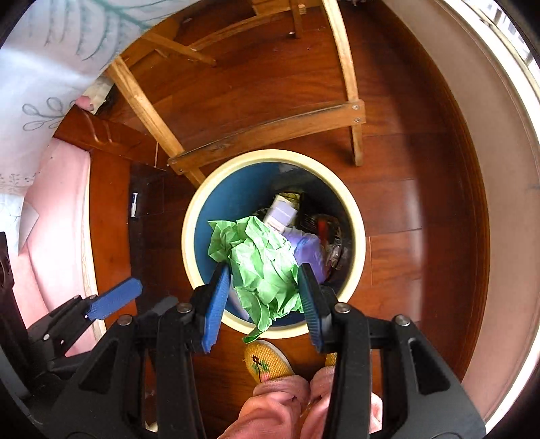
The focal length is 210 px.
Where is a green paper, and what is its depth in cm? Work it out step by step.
Pixel: (259, 256)
Edge pixels: (237, 220), (277, 318)
Size in the image = √((277 - 237)² + (318 - 220)²) = 106 px
Actual size ≈ 6.6 cm
Distance = focal length · actual size / size in the image = 210 · 6.6 / 106 = 13.1 cm
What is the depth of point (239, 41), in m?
0.67
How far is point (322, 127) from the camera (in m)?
0.35
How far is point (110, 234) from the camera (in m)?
0.43
